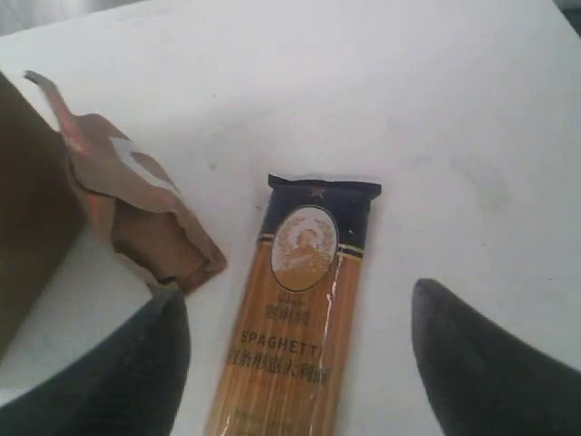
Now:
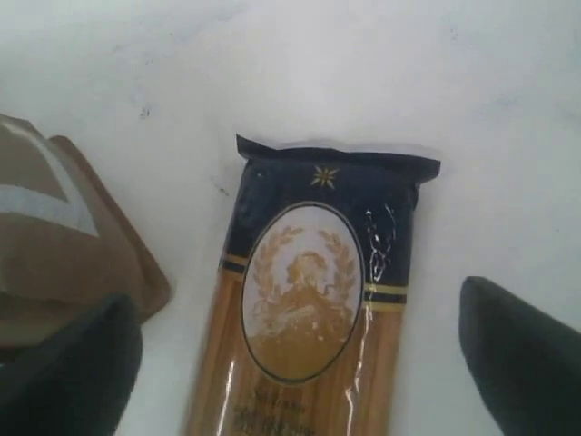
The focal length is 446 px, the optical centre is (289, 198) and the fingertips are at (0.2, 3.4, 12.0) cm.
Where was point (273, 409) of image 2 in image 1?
[287, 304]
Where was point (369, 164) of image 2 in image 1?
[343, 187]
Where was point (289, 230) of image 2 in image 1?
[297, 219]
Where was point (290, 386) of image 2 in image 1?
[297, 293]
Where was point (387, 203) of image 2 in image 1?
[352, 206]
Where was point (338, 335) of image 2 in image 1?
[323, 268]
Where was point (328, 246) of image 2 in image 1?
[319, 226]
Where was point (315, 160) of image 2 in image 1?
[312, 185]
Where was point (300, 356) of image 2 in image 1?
[302, 278]
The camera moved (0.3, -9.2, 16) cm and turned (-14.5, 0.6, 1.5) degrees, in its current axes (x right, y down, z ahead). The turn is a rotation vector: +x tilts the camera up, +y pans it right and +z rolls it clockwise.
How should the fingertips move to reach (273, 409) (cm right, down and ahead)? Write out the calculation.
In image 1: (287, 304)
Lens distortion: small
Corrected for the turn = (287, 304) rotated by (14.5, -0.6, -1.5) degrees = (284, 189)
Parallax in y = 189 - 409 = -220 px
Pixels from centre = 189 - 198 = -9 px
Depth = (focal length * move down - pixels from centre * move ahead) / parallax = (446 * (-9.2) - (-9) * 16) / (-220) = (-4103.2 - (-144)) / (-220) = -3959.2 / (-220) = 18.0 cm
Right of the camera = (x - centre x) * depth / focal length = (273 - 289) * 18.0 / 446 = -0.6 cm
Down from the camera = (y - centre y) * depth / focal length = (409 - 198) * 18.0 / 446 = 8.5 cm
Offset = (right, down, depth) - fingertips = (-0.6, 8.5, 18.0) - (0.2, 3.4, 12.0) = (-0.8, 5.1, 6.0) cm
Between the fingers? no
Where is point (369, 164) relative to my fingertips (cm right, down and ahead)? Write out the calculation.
In image 1: (343, 187)
Lens distortion: small
Corrected for the turn = (343, 187) rotated by (14.5, -0.6, -1.5) degrees = (338, 70)
Parallax in y = 70 - 164 = -94 px
Pixels from centre = 70 - 198 = -128 px
Depth = (focal length * move down - pixels from centre * move ahead) / parallax = (446 * (-9.2) - (-128) * 16) / (-94) = (-4103.2 - (-2048)) / (-94) = -2055.2 / (-94) = 21.9 cm
Right of the camera = (x - centre x) * depth / focal length = (369 - 289) * 21.9 / 446 = 3.9 cm
Down from the camera = (y - centre y) * depth / focal length = (164 - 198) * 21.9 / 446 = -1.7 cm
Offset = (right, down, depth) - fingertips = (3.9, -1.7, 21.9) - (0.2, 3.4, 12.0) = (3.7, -5.1, 9.9) cm
Between the fingers? no
